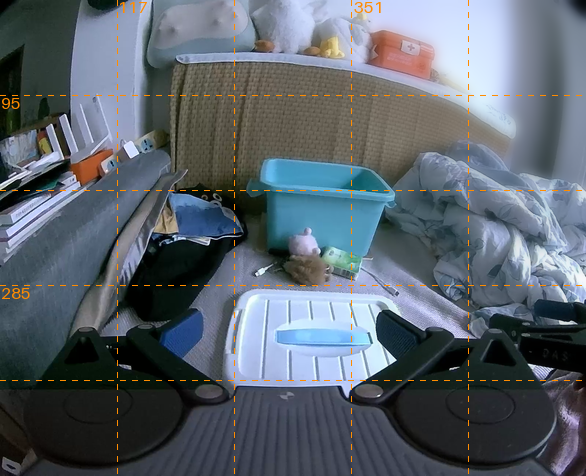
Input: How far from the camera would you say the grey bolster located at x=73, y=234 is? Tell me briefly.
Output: 266 millimetres, roughly.
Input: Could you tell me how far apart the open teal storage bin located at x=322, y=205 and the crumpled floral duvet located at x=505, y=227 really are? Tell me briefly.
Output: The distance is about 383 millimetres.
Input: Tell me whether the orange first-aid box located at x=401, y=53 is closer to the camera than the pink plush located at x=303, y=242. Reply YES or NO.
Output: NO
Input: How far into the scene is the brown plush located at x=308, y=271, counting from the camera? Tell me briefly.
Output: Looks like 465 millimetres.
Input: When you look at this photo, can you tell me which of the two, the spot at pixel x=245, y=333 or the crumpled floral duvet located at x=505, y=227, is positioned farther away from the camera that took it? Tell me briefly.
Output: That's the crumpled floral duvet located at x=505, y=227.
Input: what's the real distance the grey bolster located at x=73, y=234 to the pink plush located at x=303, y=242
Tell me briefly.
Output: I'd say 370 millimetres.
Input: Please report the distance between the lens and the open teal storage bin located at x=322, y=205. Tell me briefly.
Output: Looks like 493 millimetres.
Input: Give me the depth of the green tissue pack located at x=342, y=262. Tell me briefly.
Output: 506 millimetres or so.
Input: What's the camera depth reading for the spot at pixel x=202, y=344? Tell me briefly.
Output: Depth: 344 millimetres.
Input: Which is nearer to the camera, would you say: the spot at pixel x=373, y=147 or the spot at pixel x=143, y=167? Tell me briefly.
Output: Should be the spot at pixel x=143, y=167.
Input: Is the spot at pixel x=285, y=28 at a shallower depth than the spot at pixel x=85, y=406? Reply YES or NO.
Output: NO
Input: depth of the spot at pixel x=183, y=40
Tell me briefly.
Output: I'd estimate 540 millimetres.
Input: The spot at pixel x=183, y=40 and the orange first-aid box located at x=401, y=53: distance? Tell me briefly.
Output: I get 612 millimetres.
